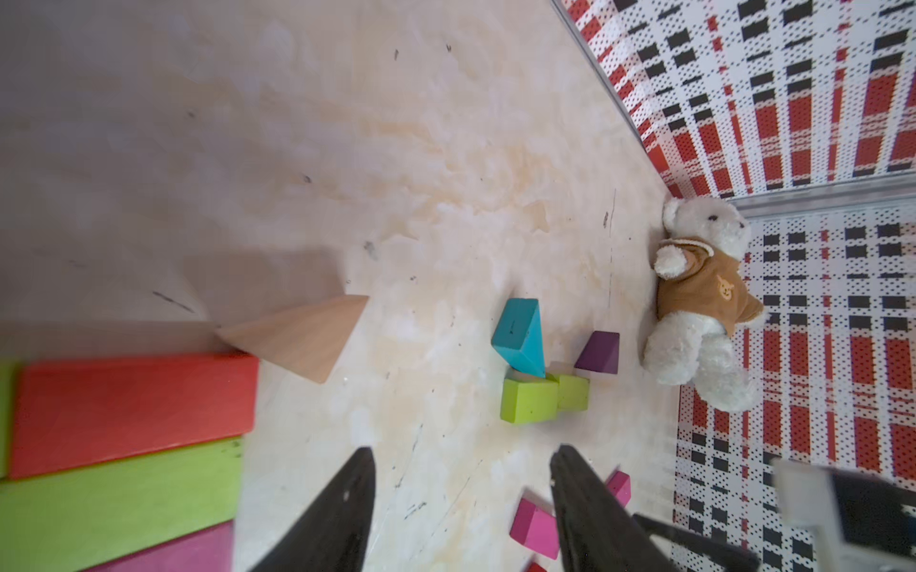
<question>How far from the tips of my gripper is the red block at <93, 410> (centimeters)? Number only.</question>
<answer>11.6</answer>
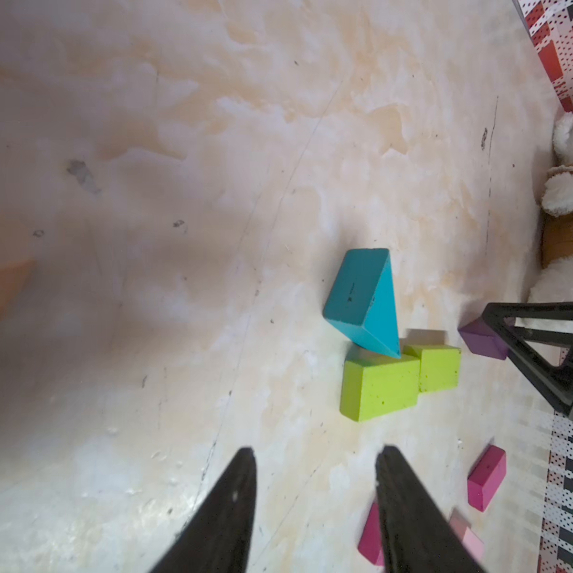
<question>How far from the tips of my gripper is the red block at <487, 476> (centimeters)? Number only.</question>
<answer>30.7</answer>
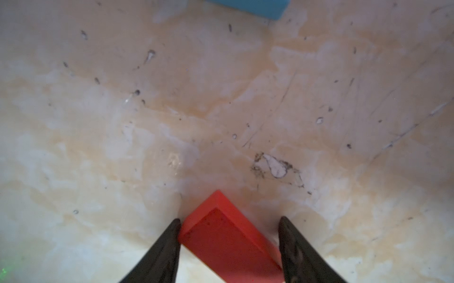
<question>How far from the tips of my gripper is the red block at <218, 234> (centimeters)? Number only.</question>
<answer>1.5</answer>
